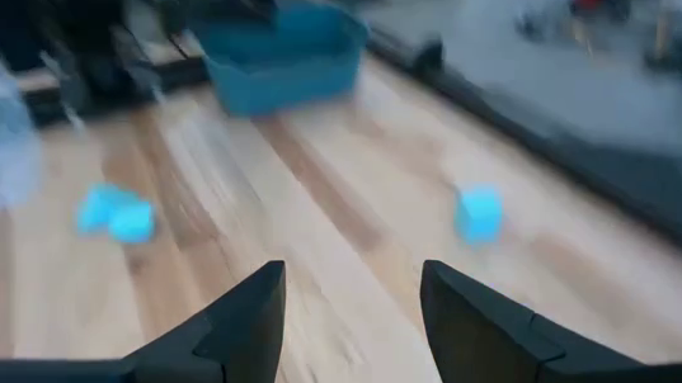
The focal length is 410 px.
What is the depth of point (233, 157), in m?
0.455
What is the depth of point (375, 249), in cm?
35.2
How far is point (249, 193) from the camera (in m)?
0.411
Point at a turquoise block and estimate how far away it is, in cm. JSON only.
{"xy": [479, 212], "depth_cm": 33.8}
